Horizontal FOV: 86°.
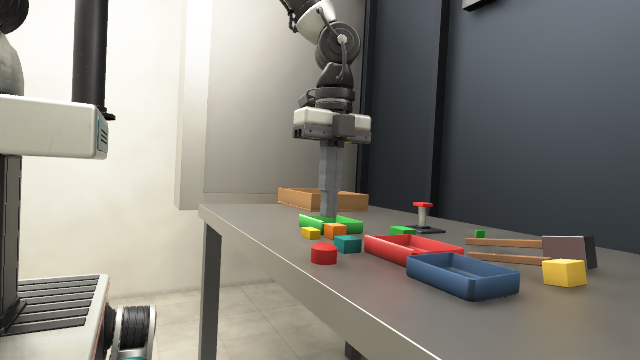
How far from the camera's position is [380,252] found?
2.018ft

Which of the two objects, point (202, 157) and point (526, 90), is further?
point (202, 157)

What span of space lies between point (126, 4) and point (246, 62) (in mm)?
1204

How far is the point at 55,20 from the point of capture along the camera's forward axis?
6.753 ft

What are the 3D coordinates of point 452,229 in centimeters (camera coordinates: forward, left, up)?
(103.8, -39.6, -14.8)

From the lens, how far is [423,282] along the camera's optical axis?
0.483 metres

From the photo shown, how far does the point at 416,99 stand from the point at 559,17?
2.031ft

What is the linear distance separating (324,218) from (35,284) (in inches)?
26.14

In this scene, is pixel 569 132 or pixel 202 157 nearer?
pixel 569 132

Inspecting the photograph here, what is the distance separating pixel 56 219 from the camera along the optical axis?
2103 millimetres

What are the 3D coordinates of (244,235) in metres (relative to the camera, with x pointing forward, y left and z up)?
(0.803, 0.175, -0.128)

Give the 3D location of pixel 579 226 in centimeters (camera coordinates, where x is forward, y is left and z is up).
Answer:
(99.5, -74.4, -13.3)

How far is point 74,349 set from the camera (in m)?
0.489

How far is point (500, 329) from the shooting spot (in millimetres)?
353

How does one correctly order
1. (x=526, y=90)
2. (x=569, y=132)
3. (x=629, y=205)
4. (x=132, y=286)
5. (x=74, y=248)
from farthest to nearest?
(x=132, y=286), (x=74, y=248), (x=526, y=90), (x=569, y=132), (x=629, y=205)

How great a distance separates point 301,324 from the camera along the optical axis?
204.3cm

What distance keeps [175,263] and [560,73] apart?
2.399 metres

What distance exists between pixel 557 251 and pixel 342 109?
0.461m

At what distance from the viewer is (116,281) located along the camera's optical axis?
2.266 metres

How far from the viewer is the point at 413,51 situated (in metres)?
1.623

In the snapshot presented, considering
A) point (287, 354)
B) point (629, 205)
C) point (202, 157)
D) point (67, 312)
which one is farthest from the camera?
point (287, 354)

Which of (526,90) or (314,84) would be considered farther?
(314,84)

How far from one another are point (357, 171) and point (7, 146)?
5.445ft
